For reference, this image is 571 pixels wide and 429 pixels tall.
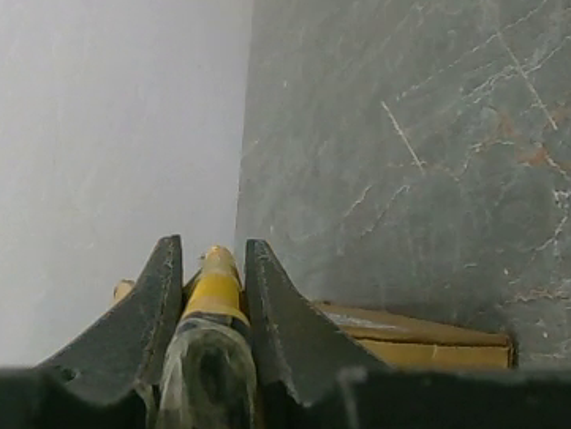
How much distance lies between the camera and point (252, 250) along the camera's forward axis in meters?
0.133

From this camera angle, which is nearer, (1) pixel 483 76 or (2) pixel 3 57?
(1) pixel 483 76

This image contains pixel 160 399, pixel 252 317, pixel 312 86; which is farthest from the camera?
pixel 312 86

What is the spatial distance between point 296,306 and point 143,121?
65.7 centimetres

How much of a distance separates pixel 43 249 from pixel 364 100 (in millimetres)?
471

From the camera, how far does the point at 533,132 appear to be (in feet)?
0.768

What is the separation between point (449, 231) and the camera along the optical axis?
283 mm

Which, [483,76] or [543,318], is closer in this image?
[543,318]

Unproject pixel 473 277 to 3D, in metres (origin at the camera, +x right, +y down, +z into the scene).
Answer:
(0.077, 0.025, 0.265)

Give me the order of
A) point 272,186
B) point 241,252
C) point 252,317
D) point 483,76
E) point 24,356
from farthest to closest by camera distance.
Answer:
point 24,356 > point 241,252 > point 272,186 > point 483,76 > point 252,317

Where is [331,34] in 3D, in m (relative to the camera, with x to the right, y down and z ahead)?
(0.033, -0.130, 0.440)

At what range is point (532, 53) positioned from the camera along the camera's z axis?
0.776 ft

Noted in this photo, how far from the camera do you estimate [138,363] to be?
76 millimetres

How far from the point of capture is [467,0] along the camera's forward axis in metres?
0.278

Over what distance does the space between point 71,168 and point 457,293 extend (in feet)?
1.779

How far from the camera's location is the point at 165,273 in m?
0.115

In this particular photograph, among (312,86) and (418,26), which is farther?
(312,86)

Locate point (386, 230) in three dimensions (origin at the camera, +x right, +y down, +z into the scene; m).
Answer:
(0.054, 0.008, 0.342)

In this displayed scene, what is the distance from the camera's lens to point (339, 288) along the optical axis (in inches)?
15.74

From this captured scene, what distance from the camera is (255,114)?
634 mm

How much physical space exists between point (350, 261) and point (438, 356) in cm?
16.4

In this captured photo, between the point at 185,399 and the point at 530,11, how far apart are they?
8.63 inches

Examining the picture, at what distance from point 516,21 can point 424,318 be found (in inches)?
5.45
